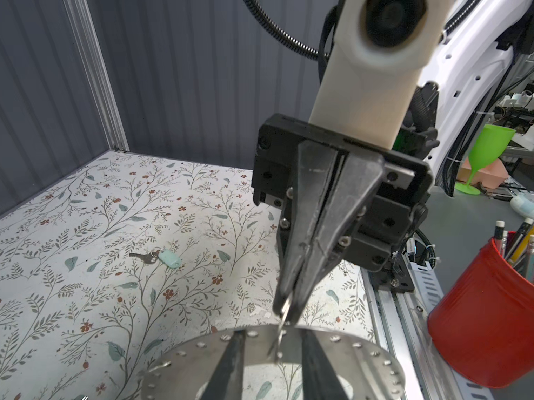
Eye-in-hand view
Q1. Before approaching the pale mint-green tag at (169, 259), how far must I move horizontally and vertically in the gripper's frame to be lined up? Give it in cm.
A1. Left 17.7 cm, then down 17.2 cm.

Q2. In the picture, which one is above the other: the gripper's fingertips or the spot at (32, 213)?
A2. The spot at (32, 213).

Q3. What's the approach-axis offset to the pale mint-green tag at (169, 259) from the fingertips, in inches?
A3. ~11.0 in.

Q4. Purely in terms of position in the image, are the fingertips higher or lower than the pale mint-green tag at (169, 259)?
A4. Lower.

